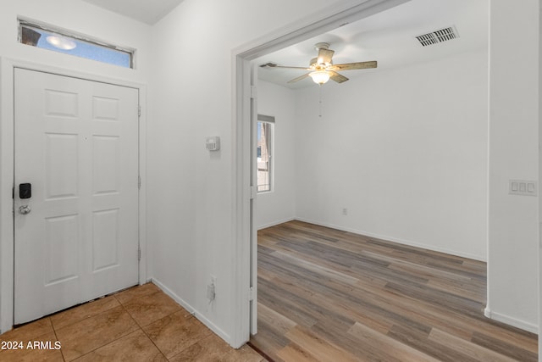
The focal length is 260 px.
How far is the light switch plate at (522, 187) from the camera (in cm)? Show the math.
Opposite edges: (508, 186), (537, 188)
Real size ≈ 23.0 cm
Apparent size = sqrt((537 - 508)^2 + (188 - 186)^2) = 29 px
Distance from the camera = focal length * real size / apparent size = 260 * 23.0 / 29 = 206.2 cm
